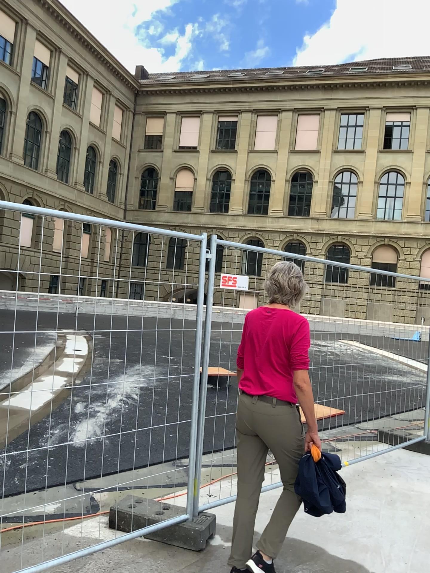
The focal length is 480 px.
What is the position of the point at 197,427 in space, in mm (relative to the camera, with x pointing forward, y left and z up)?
(3068, 121, -919)

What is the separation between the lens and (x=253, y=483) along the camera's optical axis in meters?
2.69

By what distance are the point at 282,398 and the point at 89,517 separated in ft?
5.61

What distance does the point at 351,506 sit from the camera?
12.4ft

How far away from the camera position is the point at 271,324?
2.57 m

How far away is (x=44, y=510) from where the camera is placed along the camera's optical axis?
328 cm

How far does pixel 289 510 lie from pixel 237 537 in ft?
1.05

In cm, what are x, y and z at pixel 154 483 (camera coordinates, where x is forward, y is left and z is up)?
(389, 50, -162)

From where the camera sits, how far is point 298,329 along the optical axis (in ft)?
8.33

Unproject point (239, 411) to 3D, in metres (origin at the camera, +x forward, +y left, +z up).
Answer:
(2.64, -0.13, -0.70)

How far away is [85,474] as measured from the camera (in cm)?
380

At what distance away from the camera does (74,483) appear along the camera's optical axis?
3750 mm

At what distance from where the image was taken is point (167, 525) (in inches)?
118

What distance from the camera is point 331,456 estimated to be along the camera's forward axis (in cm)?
258
